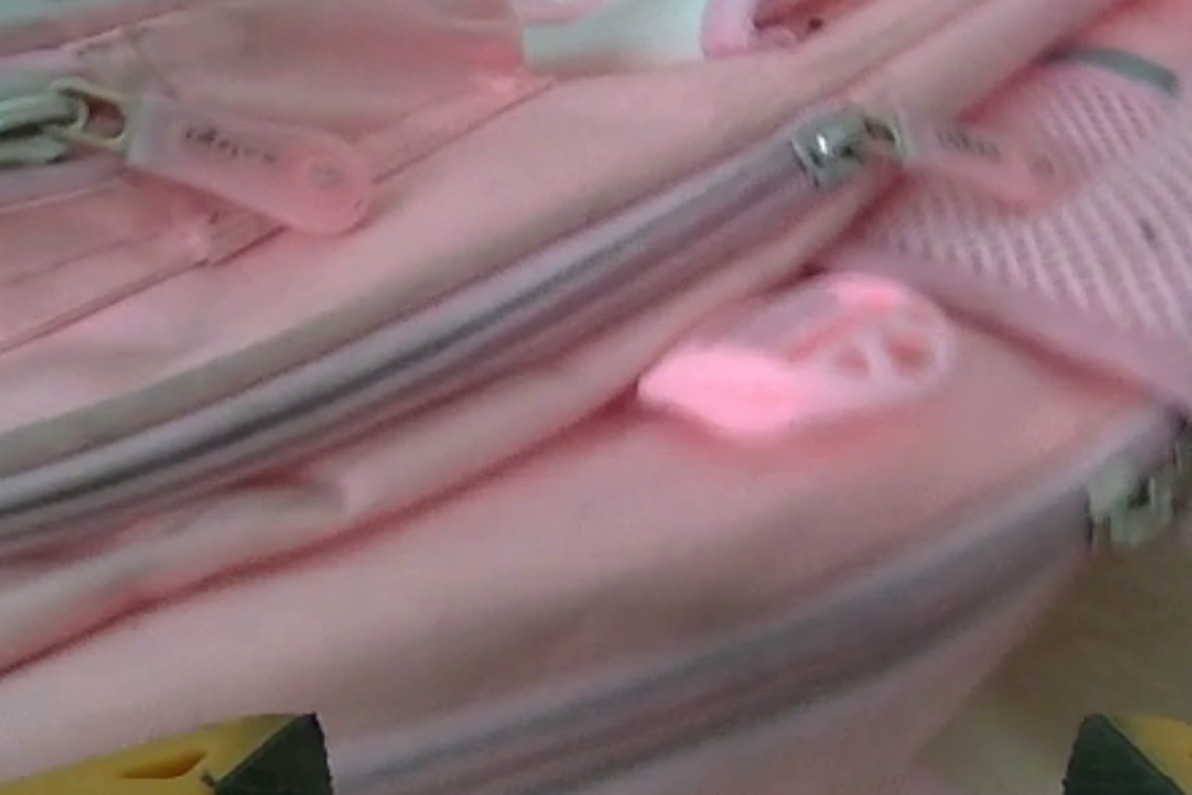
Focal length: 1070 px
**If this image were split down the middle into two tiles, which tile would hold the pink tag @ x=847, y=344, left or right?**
right

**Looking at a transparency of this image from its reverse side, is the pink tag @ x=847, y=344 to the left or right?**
left

